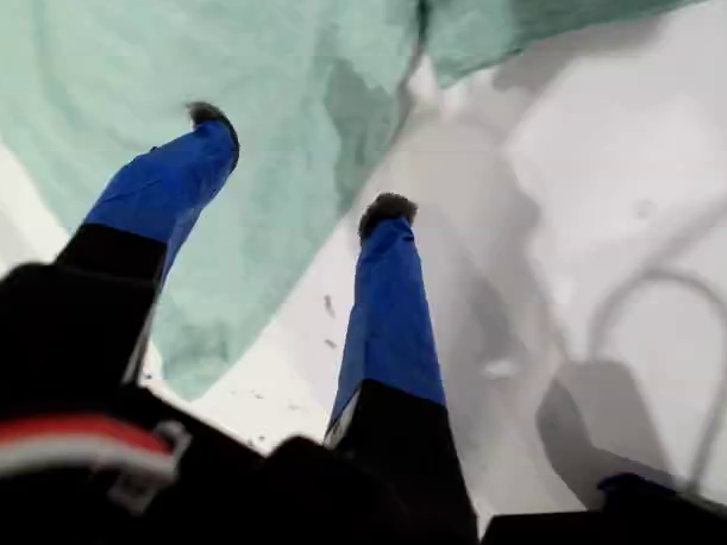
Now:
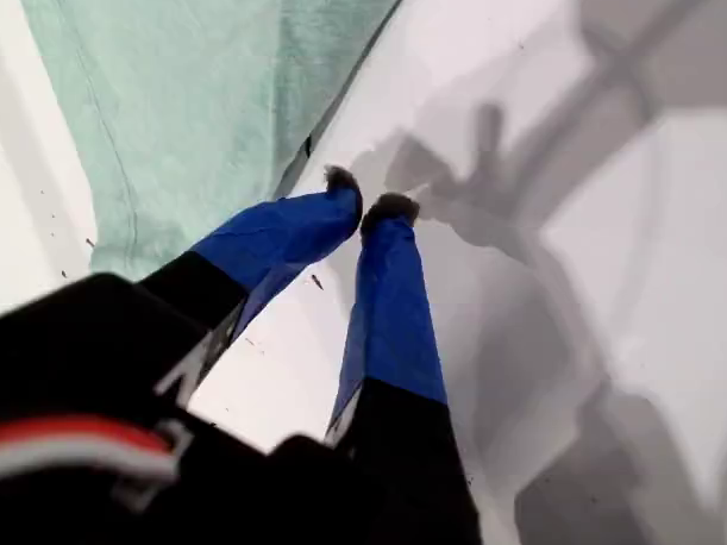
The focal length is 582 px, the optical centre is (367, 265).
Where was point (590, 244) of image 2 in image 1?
[485, 236]
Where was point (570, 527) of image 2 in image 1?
[561, 430]
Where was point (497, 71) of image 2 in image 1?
[390, 158]
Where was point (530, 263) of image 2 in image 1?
[457, 263]
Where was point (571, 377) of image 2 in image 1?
[514, 325]
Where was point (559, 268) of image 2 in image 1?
[475, 258]
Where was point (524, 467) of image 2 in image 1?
[514, 402]
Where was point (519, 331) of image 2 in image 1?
[471, 309]
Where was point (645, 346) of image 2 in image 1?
[544, 284]
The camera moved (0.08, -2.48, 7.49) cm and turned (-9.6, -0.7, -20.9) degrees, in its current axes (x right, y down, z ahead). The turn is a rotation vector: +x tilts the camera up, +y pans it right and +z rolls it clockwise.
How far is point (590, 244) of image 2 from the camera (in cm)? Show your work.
Same point in image 1: (485, 236)
Lens distortion: small
Corrected for the turn = (485, 236) rotated by (9.6, 0.7, 20.9) degrees = (515, 185)
Parallax in x = 515 − 590 = -75 px
Pixels from centre = 515 − 367 = 148 px
Depth = (focal length × move right − pixels from centre × move ahead) ÷ parallax = (582 × 0.08 − 148 × 7.49) ÷ (-75) = (46.56 − 1108.52) ÷ (-75) = -1061.96 ÷ (-75) = 14.2 cm
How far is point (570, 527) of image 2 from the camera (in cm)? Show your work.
Same point in image 1: (561, 430)
Lens distortion: small
Corrected for the turn = (561, 430) rotated by (9.6, 0.7, 20.9) degrees = (509, 388)
Parallax in y = 388 − 527 = -139 px
Pixels from centre = 388 − 265 = 123 px
Depth = (focal length × move down − pixels from centre × move ahead) ÷ parallax = (582 × (-2.48) − 123 × 7.49) ÷ (-139) = (-1443.36 − 921.27) ÷ (-139) = -2364.63 ÷ (-139) = 17.0 cm
